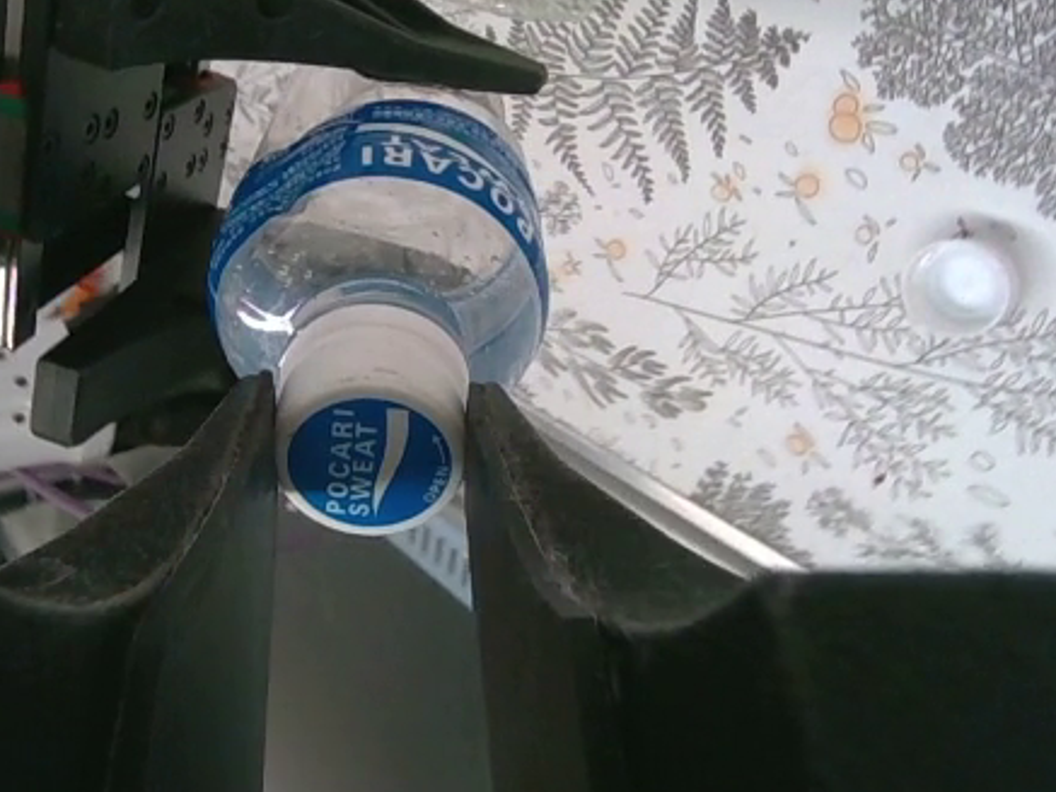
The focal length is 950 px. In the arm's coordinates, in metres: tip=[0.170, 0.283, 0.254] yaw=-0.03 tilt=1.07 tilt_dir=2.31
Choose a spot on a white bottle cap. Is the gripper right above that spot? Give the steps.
White bottle cap: pixel (370, 375)
Spot straight below the gripper: (986, 248)
Gap right in the image ~ 0.011 m, after correcting for the viewing angle (in raw pixels, the point is left of the landing spot)
Gap up in the image ~ 0.007 m, after correcting for the viewing angle (in raw pixels, the point is below the landing spot)
Image right, in the arm's axes = (cos(yaw), sin(yaw)) = (cos(-0.03), sin(-0.03)) = (1.000, -0.030)
Image up, in the arm's axes = (-sin(yaw), cos(yaw)) = (0.030, 1.000)
Move = gap right * image right + gap up * image up = 0.011 * (1.000, -0.030) + 0.007 * (0.030, 1.000) = (0.011, 0.007) m
Goal = tip + move = (0.170, 0.283) + (0.011, 0.007) = (0.181, 0.290) m
Length of the move = sqrt(0.011**2 + 0.007**2) = 0.013 m
Lined up (within 0.02 m)? 0.013 < 0.02, so yes
